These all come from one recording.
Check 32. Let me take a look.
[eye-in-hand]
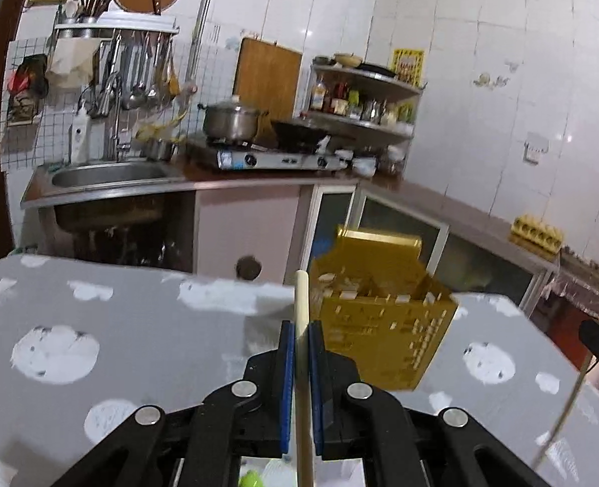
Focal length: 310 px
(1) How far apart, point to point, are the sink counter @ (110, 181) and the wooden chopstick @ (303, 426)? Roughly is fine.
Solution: I'd say 105 centimeters.
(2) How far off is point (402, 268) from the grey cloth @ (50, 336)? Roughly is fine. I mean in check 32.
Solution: I get 44 centimeters.
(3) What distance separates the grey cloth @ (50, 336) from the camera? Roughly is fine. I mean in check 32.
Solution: It's 27 centimeters away.
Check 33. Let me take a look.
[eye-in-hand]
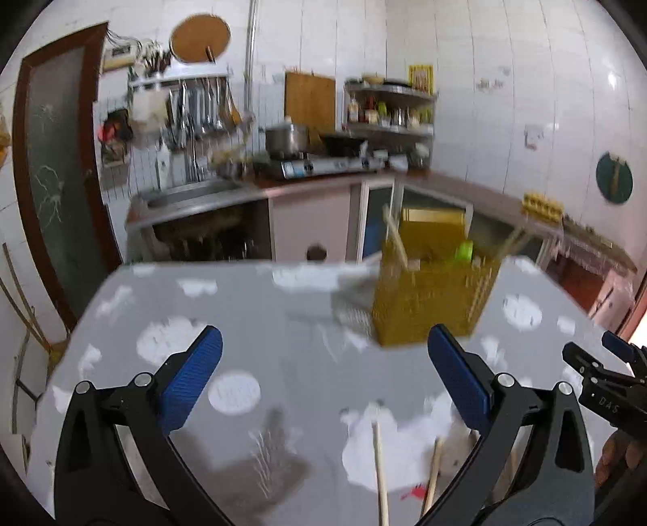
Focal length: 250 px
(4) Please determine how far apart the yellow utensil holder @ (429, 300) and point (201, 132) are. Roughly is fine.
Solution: Approximately 134 centimeters.
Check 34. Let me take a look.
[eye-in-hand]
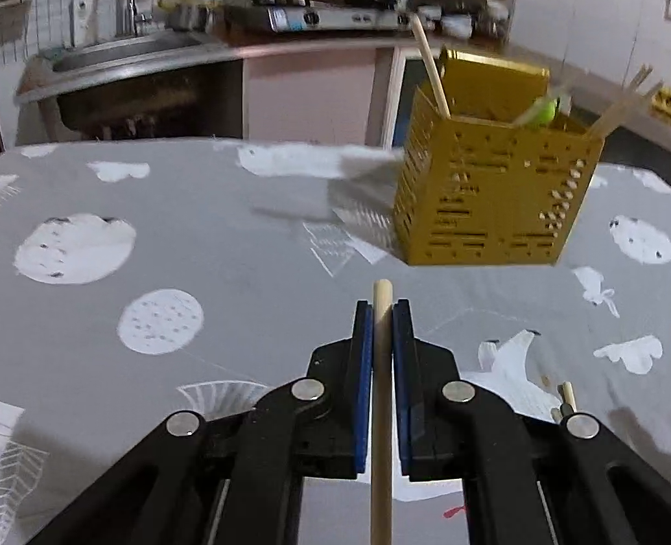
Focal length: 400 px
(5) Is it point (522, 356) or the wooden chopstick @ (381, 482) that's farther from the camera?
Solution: That's point (522, 356).
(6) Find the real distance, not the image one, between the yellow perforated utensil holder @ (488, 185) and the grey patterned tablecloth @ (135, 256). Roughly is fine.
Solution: My estimate is 28 centimeters.
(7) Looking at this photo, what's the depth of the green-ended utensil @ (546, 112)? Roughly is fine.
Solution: Around 24 centimeters.
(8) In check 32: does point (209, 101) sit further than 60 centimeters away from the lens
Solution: Yes
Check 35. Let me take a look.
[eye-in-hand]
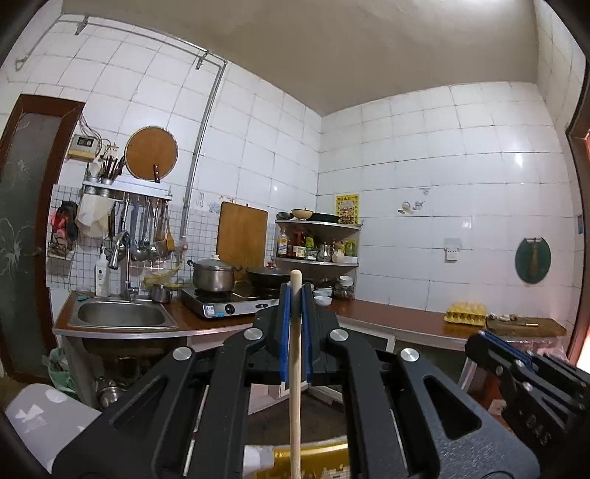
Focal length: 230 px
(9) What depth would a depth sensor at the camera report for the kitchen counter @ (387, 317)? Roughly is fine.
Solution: Maybe 134 centimeters.
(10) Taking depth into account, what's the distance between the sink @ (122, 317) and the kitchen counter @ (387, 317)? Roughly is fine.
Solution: That's roughly 151 centimeters.
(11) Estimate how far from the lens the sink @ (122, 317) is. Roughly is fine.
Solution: Close to 76 centimeters.
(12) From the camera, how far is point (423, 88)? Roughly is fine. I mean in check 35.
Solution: About 156 centimeters from the camera.
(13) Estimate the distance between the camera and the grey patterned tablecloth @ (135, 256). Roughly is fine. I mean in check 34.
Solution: 30 centimeters from the camera.
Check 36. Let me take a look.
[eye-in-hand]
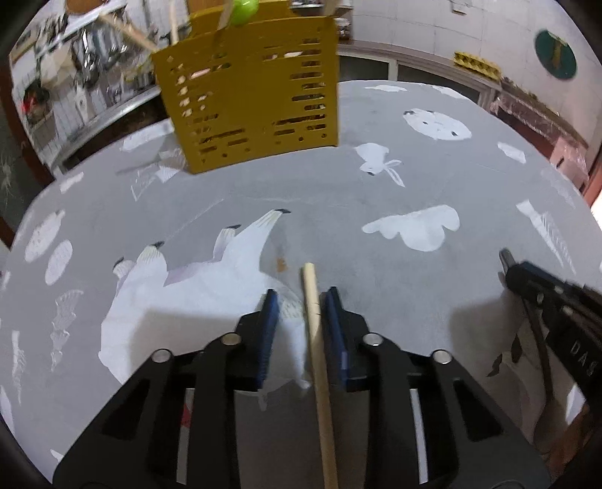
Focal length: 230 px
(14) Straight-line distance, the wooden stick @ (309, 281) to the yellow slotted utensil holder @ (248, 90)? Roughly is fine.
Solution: Roughly 16 centimeters in a straight line.
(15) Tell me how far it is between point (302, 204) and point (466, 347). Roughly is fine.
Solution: About 14 centimeters, straight-line.
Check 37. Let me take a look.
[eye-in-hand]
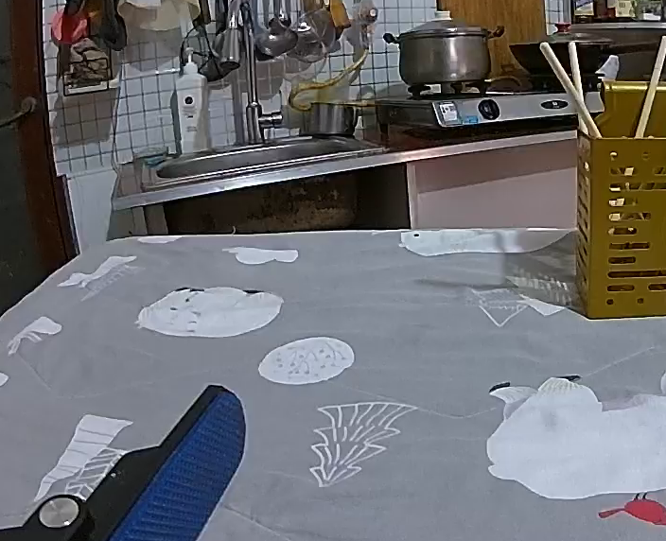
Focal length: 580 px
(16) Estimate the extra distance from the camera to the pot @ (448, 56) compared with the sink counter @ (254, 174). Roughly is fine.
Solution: Around 25 centimeters deeper.
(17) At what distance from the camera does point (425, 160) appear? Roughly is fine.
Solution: It's roughly 125 centimeters from the lens.
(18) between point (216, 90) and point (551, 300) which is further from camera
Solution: Point (216, 90) is the more distant one.
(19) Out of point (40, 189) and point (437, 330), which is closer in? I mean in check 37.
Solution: The nearer one is point (437, 330).
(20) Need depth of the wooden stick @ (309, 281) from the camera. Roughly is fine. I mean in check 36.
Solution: 12 centimeters, roughly.
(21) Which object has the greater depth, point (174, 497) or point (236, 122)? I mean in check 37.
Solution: Point (236, 122), it's more distant.
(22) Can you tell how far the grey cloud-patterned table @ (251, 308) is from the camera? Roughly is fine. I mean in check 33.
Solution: The grey cloud-patterned table @ (251, 308) sits about 37 centimeters away.
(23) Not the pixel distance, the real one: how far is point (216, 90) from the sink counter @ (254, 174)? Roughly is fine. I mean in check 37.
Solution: About 56 centimeters, straight-line.
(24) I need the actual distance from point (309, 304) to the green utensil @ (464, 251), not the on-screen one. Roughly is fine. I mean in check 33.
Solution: Around 24 centimeters.
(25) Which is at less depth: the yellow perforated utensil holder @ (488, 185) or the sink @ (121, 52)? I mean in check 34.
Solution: It looks like the yellow perforated utensil holder is nearer.
